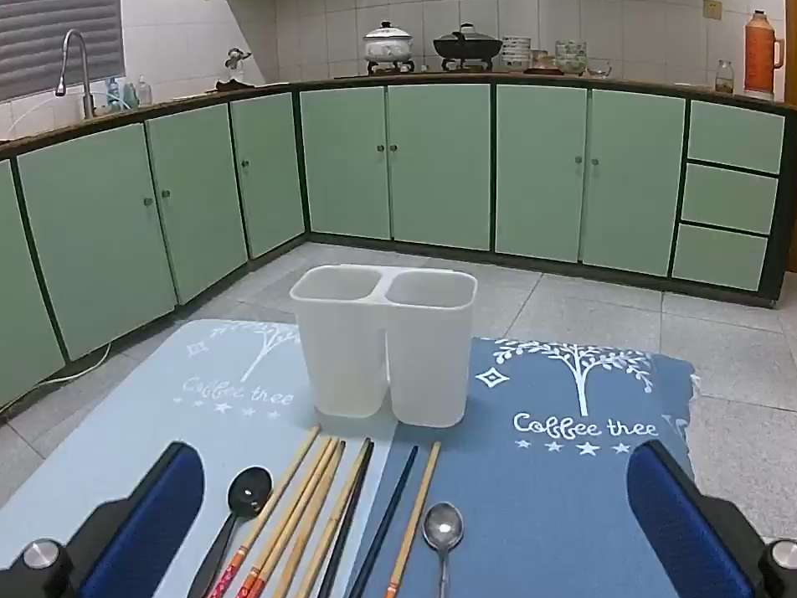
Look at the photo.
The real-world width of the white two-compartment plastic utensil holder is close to fourteen centimetres.
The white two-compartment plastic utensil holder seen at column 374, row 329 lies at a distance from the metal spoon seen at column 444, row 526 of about seventeen centimetres.
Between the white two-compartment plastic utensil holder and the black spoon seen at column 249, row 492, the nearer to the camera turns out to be the black spoon.
